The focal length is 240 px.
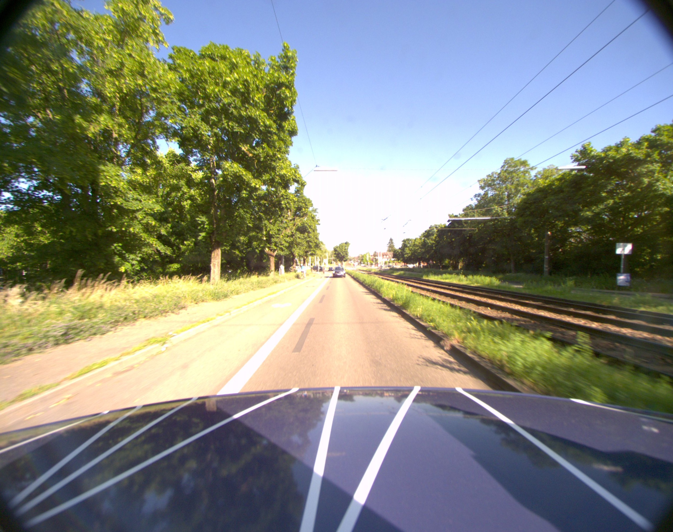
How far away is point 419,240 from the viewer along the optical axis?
70780mm

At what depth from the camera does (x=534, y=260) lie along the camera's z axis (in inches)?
1203

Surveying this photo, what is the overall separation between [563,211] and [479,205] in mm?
15507

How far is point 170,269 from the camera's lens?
19.5m

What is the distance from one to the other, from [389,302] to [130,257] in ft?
39.2

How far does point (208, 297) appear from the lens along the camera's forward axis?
10.3m

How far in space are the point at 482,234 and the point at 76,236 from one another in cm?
3828

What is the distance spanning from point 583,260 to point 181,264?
3841 centimetres

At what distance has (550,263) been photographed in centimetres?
2659

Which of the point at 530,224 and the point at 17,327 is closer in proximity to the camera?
the point at 17,327

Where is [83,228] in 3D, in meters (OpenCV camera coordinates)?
(-9.65, -1.53, 8.98)

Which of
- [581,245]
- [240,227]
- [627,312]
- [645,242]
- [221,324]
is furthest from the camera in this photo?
[581,245]

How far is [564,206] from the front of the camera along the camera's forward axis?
18.7 meters

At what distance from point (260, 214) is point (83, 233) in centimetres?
821

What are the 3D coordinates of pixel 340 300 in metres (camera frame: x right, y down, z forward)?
(0.13, 1.55, 11.45)

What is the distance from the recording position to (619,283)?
16.6 meters

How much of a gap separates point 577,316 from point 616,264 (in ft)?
68.7

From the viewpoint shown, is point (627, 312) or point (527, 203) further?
point (527, 203)

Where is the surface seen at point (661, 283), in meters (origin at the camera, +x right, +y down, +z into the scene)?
(23.40, 1.07, 17.10)

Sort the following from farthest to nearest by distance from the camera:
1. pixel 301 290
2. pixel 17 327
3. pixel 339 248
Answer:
pixel 339 248 → pixel 301 290 → pixel 17 327

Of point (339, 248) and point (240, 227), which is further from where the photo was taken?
point (339, 248)

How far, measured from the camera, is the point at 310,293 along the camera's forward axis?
15.1 meters

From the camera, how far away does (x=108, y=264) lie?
10.2 meters
